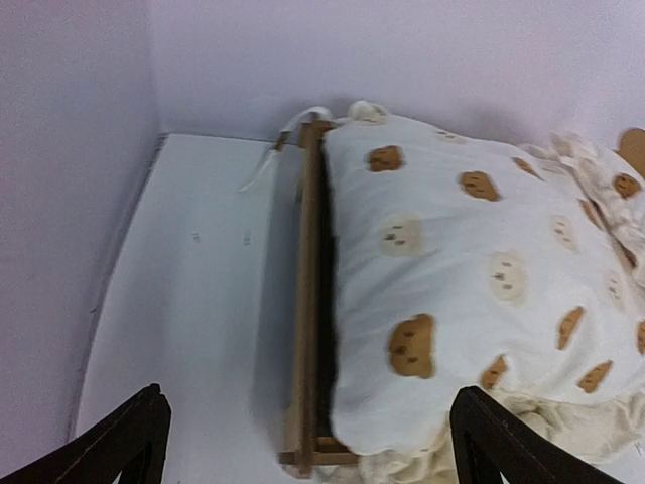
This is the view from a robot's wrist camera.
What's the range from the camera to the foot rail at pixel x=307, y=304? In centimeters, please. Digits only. 26.2
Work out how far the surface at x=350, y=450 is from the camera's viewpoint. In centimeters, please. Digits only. 20.1
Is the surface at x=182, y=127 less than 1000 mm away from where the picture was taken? yes
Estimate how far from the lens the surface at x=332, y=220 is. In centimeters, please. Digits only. 30.6
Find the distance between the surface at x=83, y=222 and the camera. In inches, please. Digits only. 12.0
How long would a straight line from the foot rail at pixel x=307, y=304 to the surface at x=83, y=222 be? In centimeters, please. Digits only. 25.0
